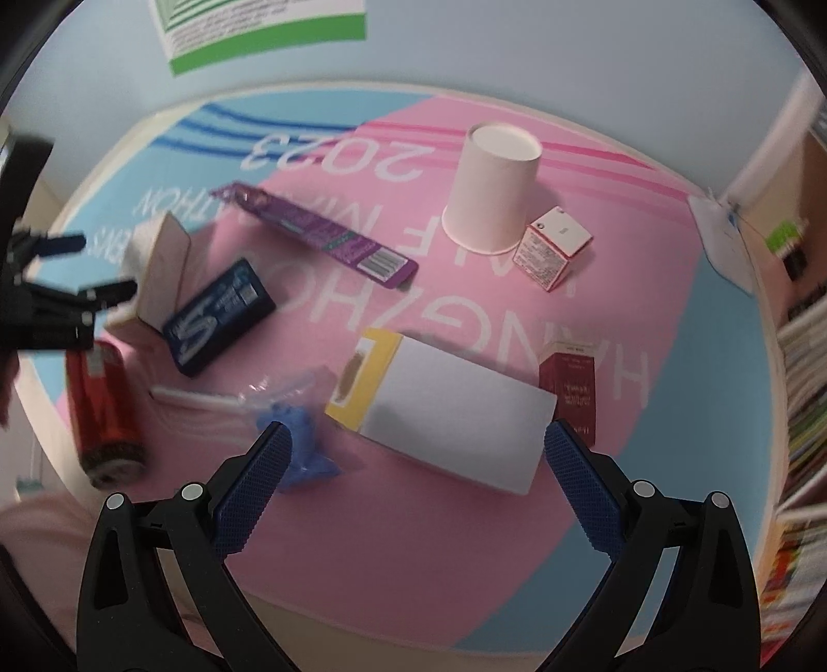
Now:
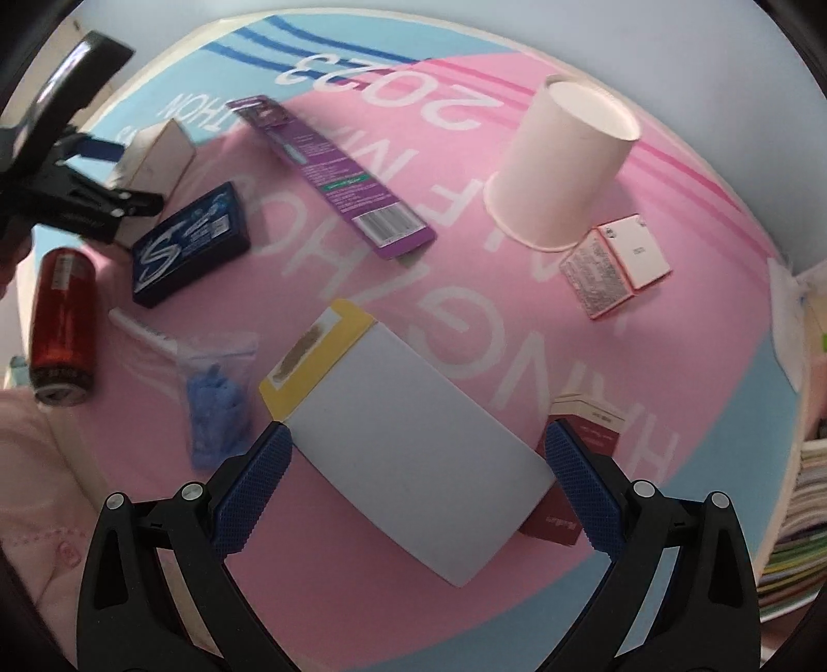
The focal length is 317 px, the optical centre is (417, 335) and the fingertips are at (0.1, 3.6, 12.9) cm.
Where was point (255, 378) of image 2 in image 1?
[318, 405]
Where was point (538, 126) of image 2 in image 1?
[471, 169]
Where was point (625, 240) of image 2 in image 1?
[551, 226]
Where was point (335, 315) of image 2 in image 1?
[369, 340]
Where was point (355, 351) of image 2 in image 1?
[395, 361]
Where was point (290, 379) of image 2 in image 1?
[352, 396]
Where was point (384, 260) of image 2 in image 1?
[389, 291]
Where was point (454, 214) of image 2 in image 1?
[425, 246]
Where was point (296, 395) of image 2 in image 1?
[361, 405]
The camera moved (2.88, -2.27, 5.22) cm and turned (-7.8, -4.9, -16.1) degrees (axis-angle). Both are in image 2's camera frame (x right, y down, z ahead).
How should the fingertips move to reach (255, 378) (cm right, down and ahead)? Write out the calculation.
Same point in image 1: (318, 405)
Lens distortion: too large to triangulate
Depth by eye ≈ 15.0 cm
Right of the camera ≈ -8.5 cm
Down from the camera ≈ 2.2 cm
Offset = (right, down, depth) - fingertips = (-8.5, 2.2, 15.0) - (0.1, 3.6, 12.9) = (-8.6, -1.4, 2.1) cm
Would the fingertips close on that exact spot? no
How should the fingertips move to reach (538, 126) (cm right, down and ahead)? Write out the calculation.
Same point in image 1: (471, 169)
Lens distortion: too large to triangulate
Depth by eye ≈ 11.4 cm
Right of the camera ≈ 5.6 cm
Down from the camera ≈ -9.6 cm
Offset = (right, down, depth) - fingertips = (5.6, -9.6, 11.4) - (0.1, 3.6, 12.9) = (5.5, -13.2, -1.5) cm
Would the fingertips close on that exact spot? no
